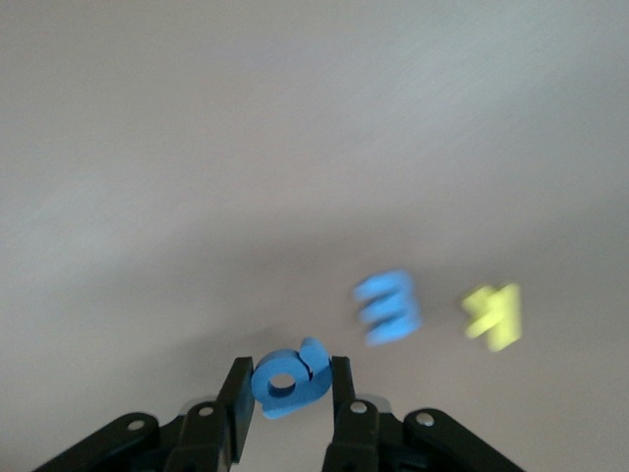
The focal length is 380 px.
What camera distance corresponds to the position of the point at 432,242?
21.4cm

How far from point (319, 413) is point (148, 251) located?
0.14m

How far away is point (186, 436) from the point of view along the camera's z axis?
102mm

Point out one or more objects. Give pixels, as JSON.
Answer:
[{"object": "blue letter", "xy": [287, 379]}]

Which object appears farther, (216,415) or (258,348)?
(258,348)

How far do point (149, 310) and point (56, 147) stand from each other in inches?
4.27

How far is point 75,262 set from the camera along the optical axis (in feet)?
0.74

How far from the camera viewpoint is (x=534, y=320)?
218 mm

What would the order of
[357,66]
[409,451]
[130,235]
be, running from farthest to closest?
[130,235]
[357,66]
[409,451]

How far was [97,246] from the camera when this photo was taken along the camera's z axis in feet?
0.74

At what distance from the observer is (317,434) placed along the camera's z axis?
23.6cm

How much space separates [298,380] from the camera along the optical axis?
14.7 cm

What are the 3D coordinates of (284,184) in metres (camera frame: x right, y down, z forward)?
(-0.018, -0.030, 0.214)

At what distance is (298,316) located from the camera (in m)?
0.23

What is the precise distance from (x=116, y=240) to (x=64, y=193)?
1.59 inches

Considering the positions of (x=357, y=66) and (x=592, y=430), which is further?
(x=592, y=430)

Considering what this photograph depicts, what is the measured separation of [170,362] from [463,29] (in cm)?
25.2

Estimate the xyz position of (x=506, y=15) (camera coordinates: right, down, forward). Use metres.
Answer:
(0.098, -0.115, 0.195)
